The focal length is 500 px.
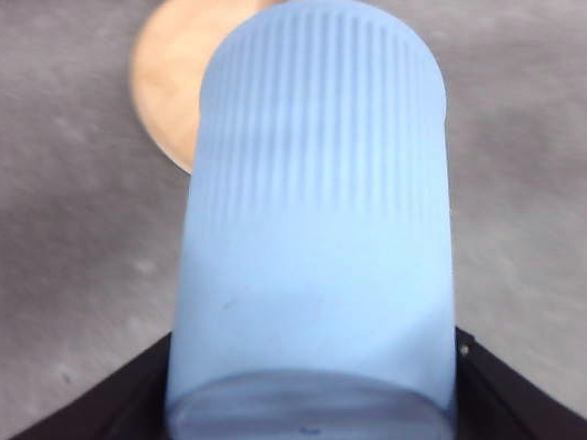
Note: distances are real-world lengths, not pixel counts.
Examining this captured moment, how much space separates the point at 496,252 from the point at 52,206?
0.937 ft

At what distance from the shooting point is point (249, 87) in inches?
4.12

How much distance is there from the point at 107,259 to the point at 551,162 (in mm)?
326

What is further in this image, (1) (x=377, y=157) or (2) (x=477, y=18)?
(2) (x=477, y=18)

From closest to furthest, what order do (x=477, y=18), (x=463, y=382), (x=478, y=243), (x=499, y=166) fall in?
1. (x=463, y=382)
2. (x=478, y=243)
3. (x=499, y=166)
4. (x=477, y=18)

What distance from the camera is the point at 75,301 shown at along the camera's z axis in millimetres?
280

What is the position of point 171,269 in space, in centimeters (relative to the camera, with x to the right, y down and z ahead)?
(-7.1, 2.9, 29.7)

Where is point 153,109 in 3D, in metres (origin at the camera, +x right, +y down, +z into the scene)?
(-0.084, -0.067, 0.309)

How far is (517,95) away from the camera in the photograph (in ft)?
1.29

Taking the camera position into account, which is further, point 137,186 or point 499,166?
point 499,166

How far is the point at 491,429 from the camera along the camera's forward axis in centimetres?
9.1

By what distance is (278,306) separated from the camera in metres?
0.08

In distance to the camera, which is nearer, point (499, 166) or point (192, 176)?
point (192, 176)

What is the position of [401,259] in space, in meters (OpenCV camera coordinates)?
(0.019, 0.007, 0.090)

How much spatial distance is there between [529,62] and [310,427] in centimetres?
40.4

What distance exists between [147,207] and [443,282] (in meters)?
0.24

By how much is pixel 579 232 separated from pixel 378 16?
33.1 cm

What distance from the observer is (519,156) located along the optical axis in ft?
1.24

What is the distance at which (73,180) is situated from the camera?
0.976 feet

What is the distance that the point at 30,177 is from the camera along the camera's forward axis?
29.2 centimetres

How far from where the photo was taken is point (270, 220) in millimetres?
89

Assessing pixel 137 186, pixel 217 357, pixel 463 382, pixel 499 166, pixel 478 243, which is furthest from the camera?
pixel 499 166

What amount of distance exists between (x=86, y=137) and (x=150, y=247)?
0.08 m
